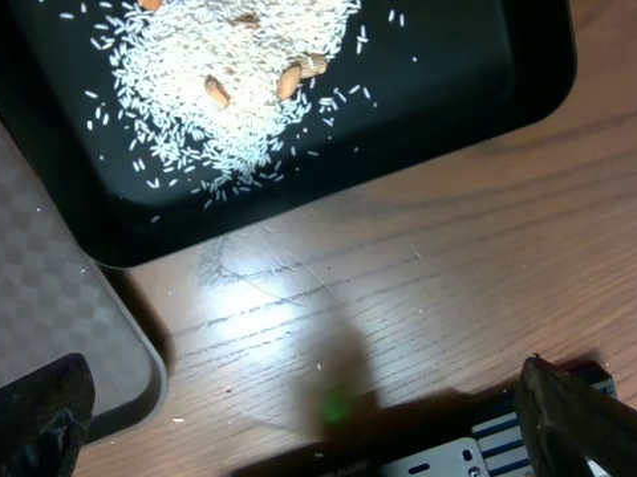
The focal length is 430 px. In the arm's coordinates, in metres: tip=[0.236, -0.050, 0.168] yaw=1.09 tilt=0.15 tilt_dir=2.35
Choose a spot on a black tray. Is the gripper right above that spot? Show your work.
Black tray: pixel (486, 81)
Where the gripper would land: (287, 208)
Offset right in the image ≈ 0.115 m
Offset up in the image ≈ 0.076 m
Image right, in the arm's axes = (cos(yaw), sin(yaw)) = (cos(1.09), sin(1.09)) = (0.462, 0.887)
Image up, in the arm's axes = (-sin(yaw), cos(yaw)) = (-0.887, 0.462)
Move = offset right * image right + offset up * image up = 0.115 * (0.462, 0.887) + 0.076 * (-0.887, 0.462) = (-0.014, 0.137) m
New position = tip + move = (0.236, -0.050) + (-0.014, 0.137) = (0.222, 0.087) m
Length of the move = sqrt((-0.014)^2 + 0.137^2) = 0.138 m
Lined up (within 0.02 m)? 0.138 >= 0.02, so no
